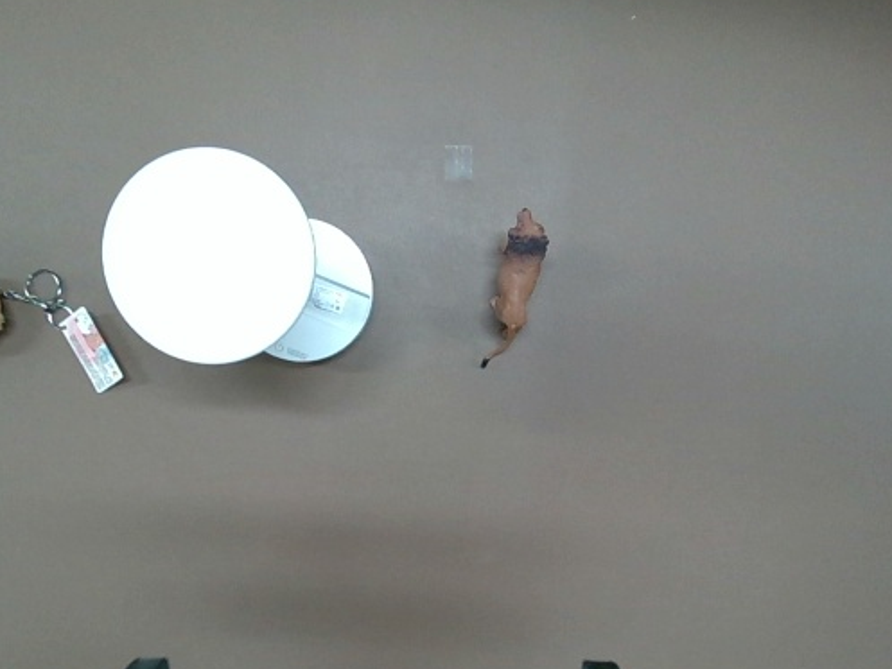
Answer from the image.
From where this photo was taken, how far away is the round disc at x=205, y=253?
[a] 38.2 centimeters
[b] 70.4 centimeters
a
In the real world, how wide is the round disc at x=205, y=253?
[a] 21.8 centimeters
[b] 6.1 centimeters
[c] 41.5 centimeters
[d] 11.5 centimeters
d
